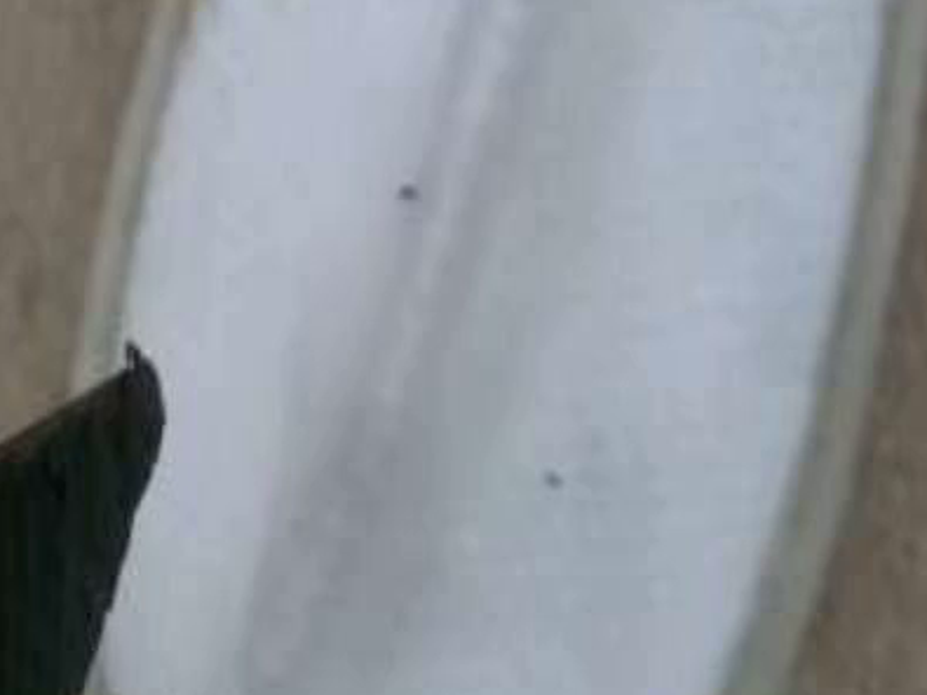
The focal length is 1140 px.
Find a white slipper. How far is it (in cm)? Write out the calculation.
Pixel: (536, 268)
Opposite edges: (109, 215), (875, 331)
Span in pixels = sqrt((875 - 109)^2 + (331 - 215)^2) = 775 px
Real span: about 12.0 cm
Distance from the camera = focal length * real span / span in pixels = 1140 * 12.0 / 775 = 17.7 cm
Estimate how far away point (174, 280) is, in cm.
17.3
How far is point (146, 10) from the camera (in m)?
0.178
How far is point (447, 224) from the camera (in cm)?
16.1
